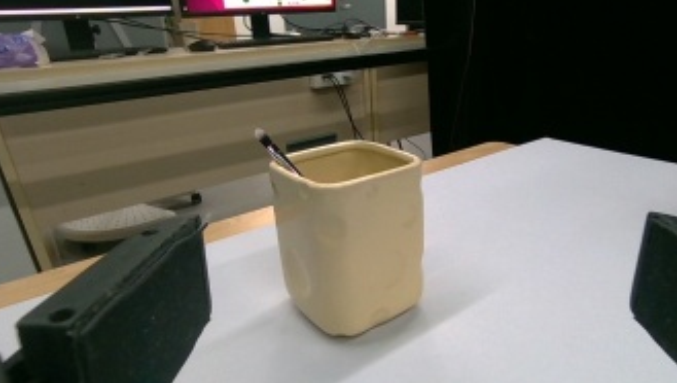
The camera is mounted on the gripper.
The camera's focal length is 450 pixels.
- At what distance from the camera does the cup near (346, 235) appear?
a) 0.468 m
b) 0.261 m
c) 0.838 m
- b)
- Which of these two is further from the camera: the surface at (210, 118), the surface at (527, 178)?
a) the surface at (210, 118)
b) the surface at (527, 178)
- a)
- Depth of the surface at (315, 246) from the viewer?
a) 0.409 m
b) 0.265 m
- b)
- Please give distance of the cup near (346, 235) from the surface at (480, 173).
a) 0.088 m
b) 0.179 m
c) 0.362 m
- c)
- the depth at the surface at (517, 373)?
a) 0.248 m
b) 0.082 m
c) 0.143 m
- a)
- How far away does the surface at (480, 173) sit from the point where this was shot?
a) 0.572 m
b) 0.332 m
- a)
